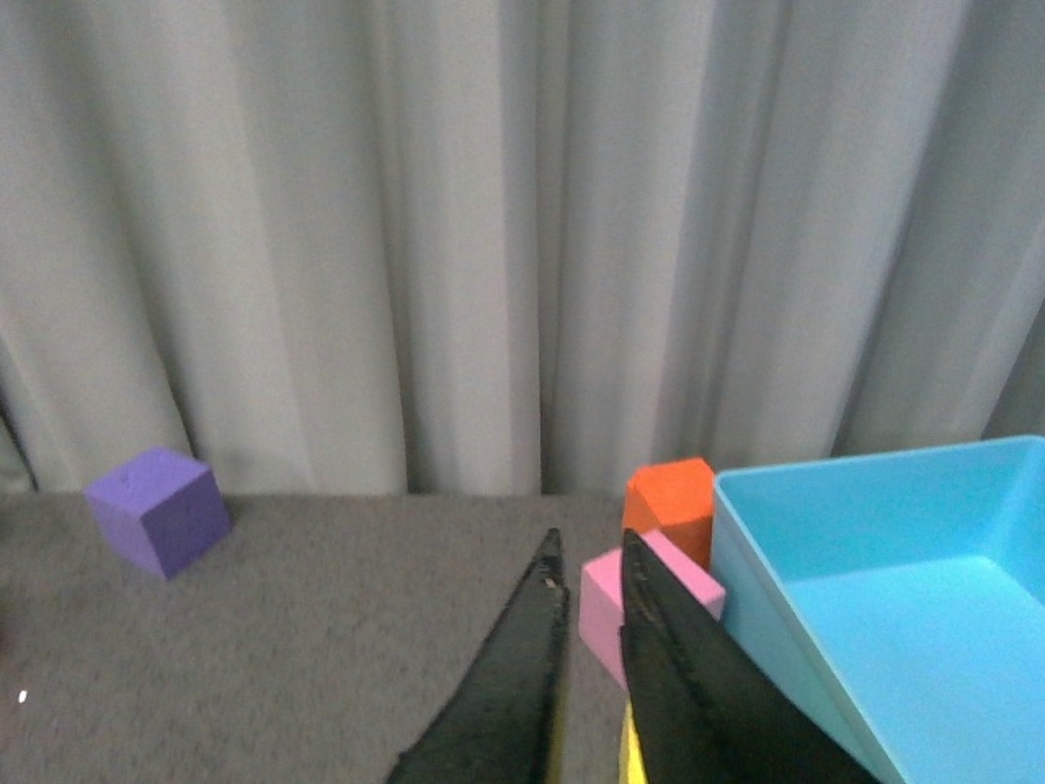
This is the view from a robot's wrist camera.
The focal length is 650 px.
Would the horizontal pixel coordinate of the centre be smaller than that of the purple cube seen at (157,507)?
No.

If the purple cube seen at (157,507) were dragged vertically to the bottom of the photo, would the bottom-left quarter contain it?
Yes.

